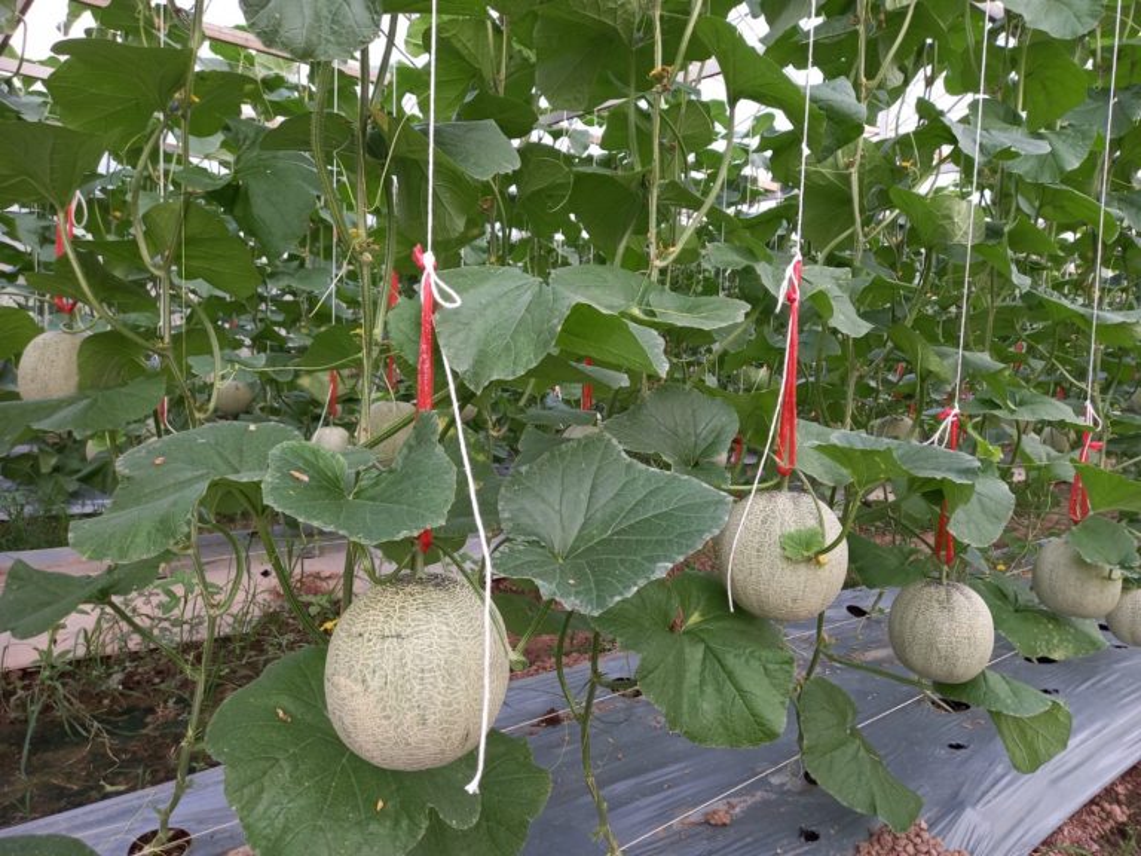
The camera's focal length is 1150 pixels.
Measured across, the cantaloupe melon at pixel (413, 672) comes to 152mm.
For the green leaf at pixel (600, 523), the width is 188mm.
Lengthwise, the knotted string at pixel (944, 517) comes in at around 193mm.
